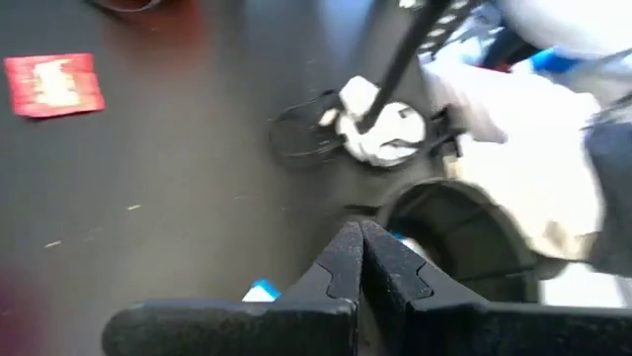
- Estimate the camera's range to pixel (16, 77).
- Looking through the camera, pixel (16, 77) is about 35.9 centimetres away.
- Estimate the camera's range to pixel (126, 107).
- Looking through the camera, pixel (126, 107) is about 38.6 centimetres away.
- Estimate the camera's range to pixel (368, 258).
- Looking through the camera, pixel (368, 258) is about 8.3 centimetres away.
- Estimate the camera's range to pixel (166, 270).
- Looking through the camera, pixel (166, 270) is about 33.0 centimetres away.
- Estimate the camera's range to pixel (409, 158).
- Looking through the camera, pixel (409, 158) is about 45.3 centimetres away.
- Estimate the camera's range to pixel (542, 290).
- Looking through the camera, pixel (542, 290) is about 30.9 centimetres away.
